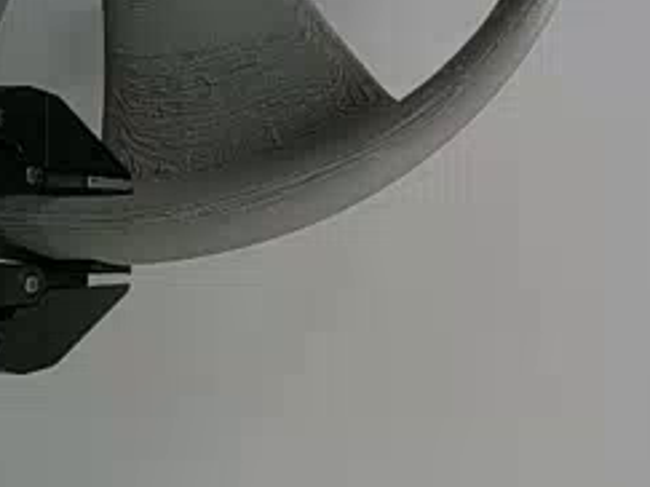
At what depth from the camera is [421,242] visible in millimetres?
303

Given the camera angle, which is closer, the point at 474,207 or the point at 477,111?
the point at 477,111

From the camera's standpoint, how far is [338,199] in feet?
0.442

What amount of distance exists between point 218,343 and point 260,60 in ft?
0.605

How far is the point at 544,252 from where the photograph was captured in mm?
300

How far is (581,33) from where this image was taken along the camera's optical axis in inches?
12.23

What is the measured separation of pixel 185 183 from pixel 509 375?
0.720 ft

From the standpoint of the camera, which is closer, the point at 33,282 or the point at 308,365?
the point at 33,282

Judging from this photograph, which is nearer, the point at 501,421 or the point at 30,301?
the point at 30,301

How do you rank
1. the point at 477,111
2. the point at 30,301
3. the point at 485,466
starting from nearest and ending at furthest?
the point at 30,301 → the point at 477,111 → the point at 485,466

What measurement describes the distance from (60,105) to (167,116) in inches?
1.26

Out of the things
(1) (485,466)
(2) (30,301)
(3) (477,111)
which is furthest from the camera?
(1) (485,466)

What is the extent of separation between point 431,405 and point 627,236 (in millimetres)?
138

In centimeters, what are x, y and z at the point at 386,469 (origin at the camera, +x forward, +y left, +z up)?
(29.3, -3.1, -11.5)

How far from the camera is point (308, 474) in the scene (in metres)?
0.295

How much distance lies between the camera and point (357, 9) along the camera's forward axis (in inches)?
12.43

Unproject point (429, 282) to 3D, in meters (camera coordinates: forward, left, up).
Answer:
(0.301, -0.055, -0.020)

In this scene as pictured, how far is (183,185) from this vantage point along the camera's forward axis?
0.136 m

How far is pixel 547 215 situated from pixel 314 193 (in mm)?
209

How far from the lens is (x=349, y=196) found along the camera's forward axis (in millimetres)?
135

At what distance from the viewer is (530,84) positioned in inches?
12.16

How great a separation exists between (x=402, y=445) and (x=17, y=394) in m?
0.198

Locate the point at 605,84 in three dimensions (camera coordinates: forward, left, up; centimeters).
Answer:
(30.7, -15.5, 8.8)
